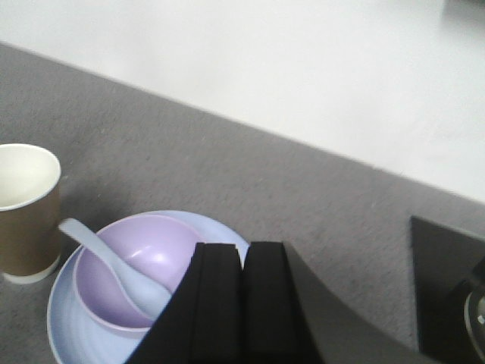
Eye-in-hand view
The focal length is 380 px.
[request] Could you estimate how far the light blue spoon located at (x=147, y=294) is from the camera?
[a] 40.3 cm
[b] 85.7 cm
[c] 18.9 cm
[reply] [a] 40.3 cm
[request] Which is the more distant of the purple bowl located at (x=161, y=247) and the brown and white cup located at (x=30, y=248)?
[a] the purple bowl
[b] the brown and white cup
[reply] [a] the purple bowl
